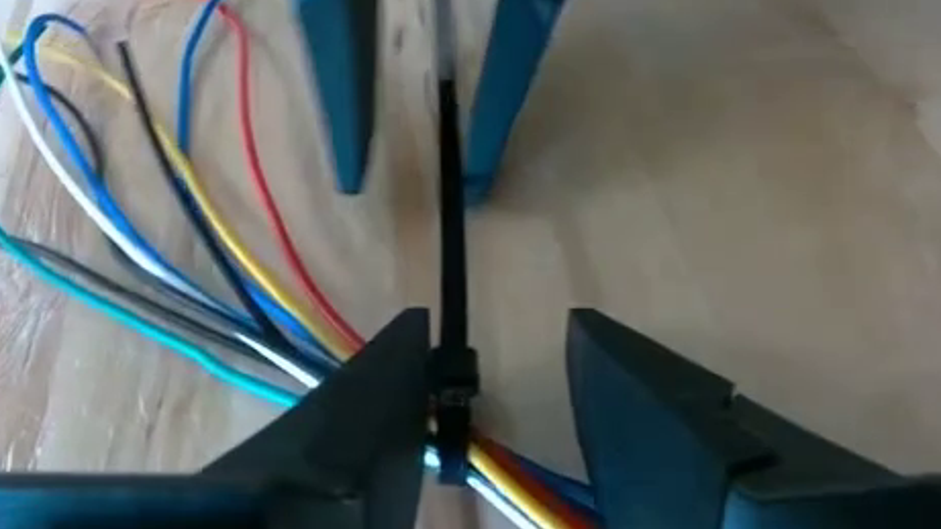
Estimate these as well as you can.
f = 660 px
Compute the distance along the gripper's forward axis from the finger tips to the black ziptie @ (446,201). 0.034 meters
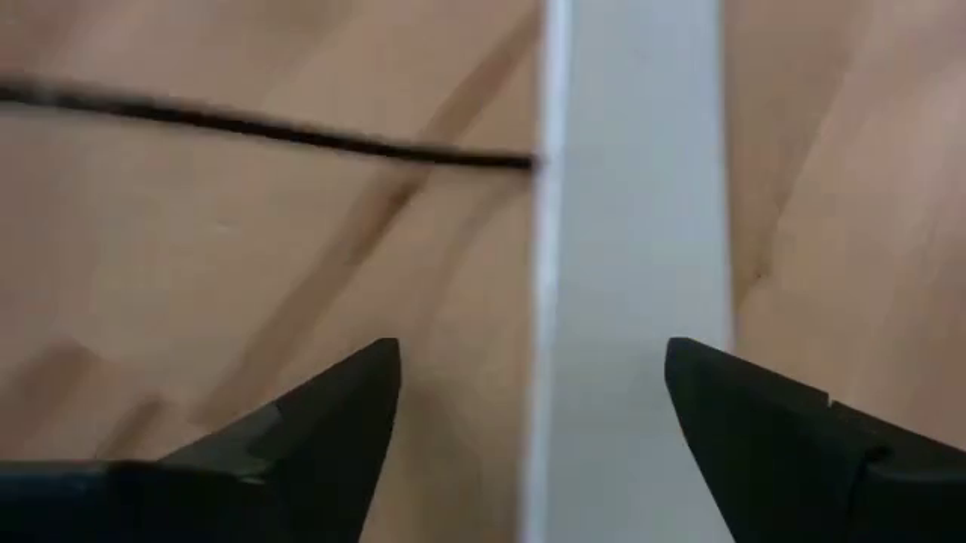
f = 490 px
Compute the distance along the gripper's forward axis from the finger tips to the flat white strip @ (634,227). 0.032 meters
